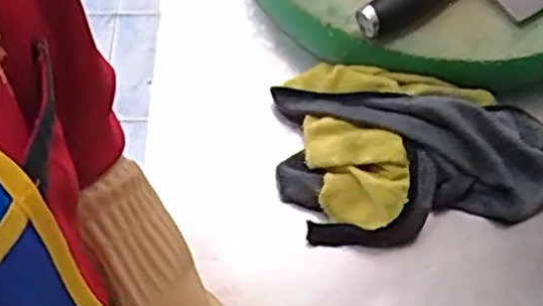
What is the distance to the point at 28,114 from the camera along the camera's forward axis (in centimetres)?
24.5

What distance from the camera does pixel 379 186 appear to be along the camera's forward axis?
57.0 cm

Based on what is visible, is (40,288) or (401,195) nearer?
(40,288)

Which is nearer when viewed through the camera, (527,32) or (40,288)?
(40,288)

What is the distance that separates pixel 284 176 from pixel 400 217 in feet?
0.330

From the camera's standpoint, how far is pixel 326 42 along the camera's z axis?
64.1 cm

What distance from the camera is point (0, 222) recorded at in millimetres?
209

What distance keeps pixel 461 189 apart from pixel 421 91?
0.309ft

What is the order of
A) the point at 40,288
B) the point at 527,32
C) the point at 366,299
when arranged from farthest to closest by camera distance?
the point at 527,32 > the point at 366,299 > the point at 40,288

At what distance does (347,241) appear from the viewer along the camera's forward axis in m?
0.571

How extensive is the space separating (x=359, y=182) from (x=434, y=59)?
0.126 meters

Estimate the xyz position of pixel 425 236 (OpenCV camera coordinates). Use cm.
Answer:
(12.8, 7.0, 58.4)

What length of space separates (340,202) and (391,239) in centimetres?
5.1

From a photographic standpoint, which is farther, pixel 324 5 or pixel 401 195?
pixel 324 5

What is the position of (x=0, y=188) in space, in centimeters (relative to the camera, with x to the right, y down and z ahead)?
(-7.9, 1.0, 21.1)

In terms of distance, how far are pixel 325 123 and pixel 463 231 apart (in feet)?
0.480

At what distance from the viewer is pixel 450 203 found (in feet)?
1.903

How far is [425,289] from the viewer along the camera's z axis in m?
0.556

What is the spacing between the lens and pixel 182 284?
1.391 feet

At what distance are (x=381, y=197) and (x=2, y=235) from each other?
39.5cm

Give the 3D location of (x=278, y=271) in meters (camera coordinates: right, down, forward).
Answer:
(0.006, 0.096, 0.573)

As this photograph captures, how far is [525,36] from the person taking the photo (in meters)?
0.605

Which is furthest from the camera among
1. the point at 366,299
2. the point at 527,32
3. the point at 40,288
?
the point at 527,32
